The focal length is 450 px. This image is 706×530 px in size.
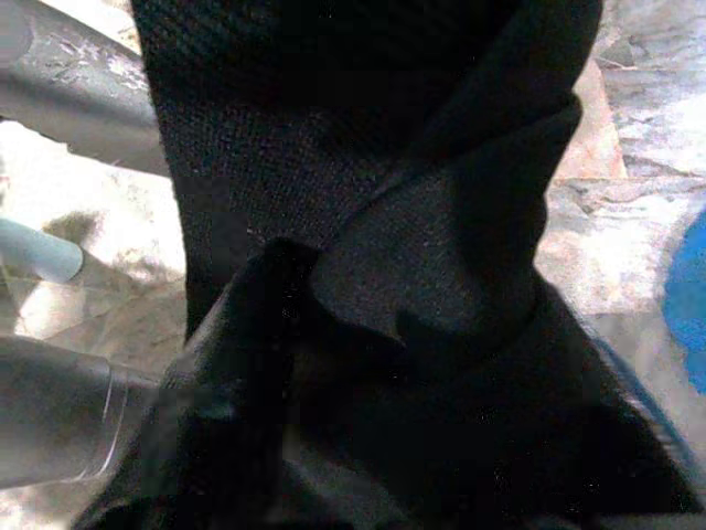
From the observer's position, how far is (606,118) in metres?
0.976

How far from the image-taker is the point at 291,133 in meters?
0.073

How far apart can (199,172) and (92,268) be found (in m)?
0.900

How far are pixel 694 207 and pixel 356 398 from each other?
3.599ft

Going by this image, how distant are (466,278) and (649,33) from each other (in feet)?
4.292

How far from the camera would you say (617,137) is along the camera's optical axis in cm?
96.2

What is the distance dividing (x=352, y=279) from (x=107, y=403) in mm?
272

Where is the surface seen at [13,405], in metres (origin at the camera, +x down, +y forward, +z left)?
(0.075, 0.224, 0.175)

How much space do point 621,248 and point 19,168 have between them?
1237 millimetres

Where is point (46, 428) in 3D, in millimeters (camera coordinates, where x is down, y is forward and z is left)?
(93, 241, 170)

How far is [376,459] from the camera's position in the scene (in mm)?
76

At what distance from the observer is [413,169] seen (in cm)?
6.4

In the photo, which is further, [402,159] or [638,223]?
[638,223]

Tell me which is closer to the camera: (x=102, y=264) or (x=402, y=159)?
(x=402, y=159)

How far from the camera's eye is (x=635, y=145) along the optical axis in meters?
0.957

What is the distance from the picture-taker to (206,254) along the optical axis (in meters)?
0.104

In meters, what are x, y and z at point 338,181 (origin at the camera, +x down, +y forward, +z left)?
(-0.013, 0.074, 0.003)

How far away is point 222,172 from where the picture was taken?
8.2 centimetres

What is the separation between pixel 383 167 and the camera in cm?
7.0

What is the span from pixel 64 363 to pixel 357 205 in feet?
0.874
